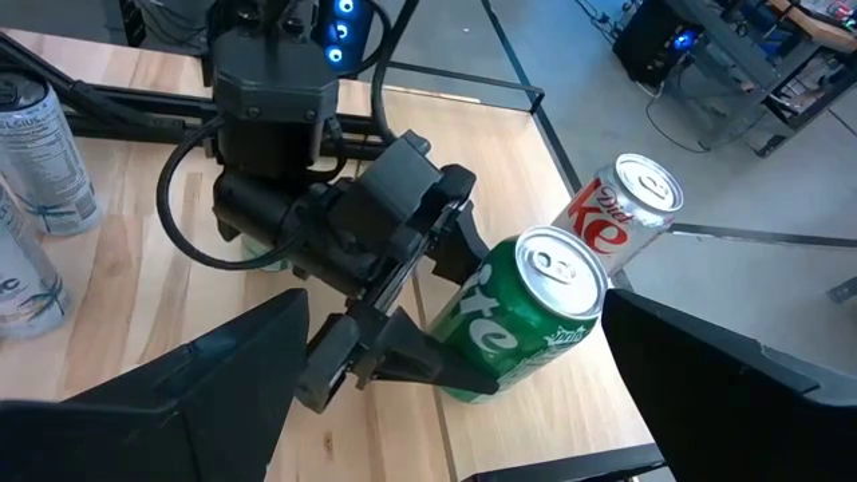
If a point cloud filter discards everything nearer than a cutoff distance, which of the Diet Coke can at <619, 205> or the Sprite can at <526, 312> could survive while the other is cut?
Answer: The Diet Coke can.
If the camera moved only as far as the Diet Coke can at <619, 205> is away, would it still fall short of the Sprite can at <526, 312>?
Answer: No.
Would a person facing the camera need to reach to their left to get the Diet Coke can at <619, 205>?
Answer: Yes.
